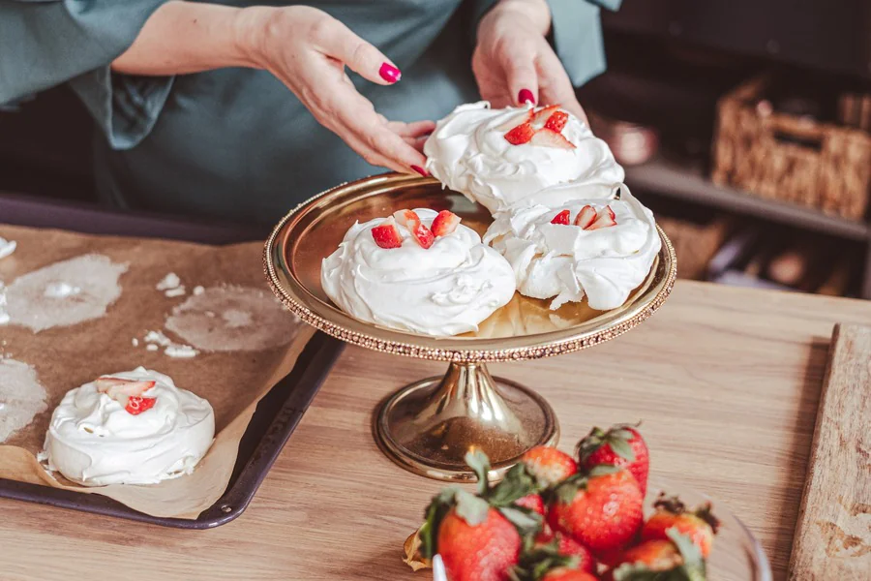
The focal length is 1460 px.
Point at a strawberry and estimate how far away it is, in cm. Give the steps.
Position in the image: (598, 508)
Opposite edges: (548, 517), (643, 501)
Apparent size = sqrt((643 - 548)^2 + (517 - 501)^2) = 96 px
Physical size ≈ 3.8 cm
Distance from the camera = focal length * physical size / apparent size = 1460 * 3.8 / 96 = 57.8 cm
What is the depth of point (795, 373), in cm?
80.0
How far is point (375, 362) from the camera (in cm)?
81.2
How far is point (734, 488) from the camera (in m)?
0.709
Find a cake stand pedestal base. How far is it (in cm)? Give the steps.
Position in the image: (463, 423)
Opposite edges: (374, 429), (555, 415)
Apparent size = sqrt((555 - 374)^2 + (429 - 415)^2) = 182 px
Physical size ≈ 9.3 cm
Distance from the camera = focal length * physical size / apparent size = 1460 * 9.3 / 182 = 74.6 cm
